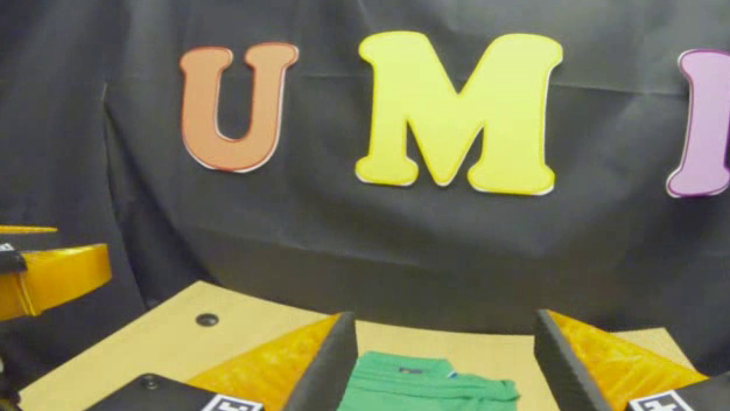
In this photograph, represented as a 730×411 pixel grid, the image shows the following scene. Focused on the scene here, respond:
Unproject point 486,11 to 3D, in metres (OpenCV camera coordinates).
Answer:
(0.206, -0.393, 0.561)

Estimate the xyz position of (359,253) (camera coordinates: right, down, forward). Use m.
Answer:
(-0.012, 0.108, 0.737)

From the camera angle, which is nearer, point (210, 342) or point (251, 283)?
point (210, 342)

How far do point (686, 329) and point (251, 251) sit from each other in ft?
3.32

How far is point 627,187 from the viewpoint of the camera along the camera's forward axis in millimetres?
542

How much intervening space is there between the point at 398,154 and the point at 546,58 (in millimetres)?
329

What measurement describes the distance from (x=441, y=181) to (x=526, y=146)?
6.54 inches

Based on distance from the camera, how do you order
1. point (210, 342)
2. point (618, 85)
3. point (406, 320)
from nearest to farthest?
point (618, 85)
point (210, 342)
point (406, 320)

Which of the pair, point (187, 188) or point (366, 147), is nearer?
point (366, 147)

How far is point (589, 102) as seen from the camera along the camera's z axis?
0.53m

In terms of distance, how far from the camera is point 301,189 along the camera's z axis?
735 millimetres

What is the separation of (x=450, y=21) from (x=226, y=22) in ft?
1.60

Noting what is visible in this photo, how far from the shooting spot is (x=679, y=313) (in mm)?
576

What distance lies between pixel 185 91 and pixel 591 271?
0.96 metres

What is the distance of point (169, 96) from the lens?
779mm

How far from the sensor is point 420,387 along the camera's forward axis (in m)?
0.58

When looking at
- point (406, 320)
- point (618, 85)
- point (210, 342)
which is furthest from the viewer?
point (406, 320)

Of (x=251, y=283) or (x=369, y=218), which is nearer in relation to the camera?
(x=369, y=218)

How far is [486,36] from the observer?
1.873 feet

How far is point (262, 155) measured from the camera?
738 millimetres

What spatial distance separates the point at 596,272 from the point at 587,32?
0.52 meters

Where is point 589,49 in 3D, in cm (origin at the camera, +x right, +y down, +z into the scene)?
(38.3, -30.3, 51.3)

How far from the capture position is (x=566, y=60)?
20.94 inches
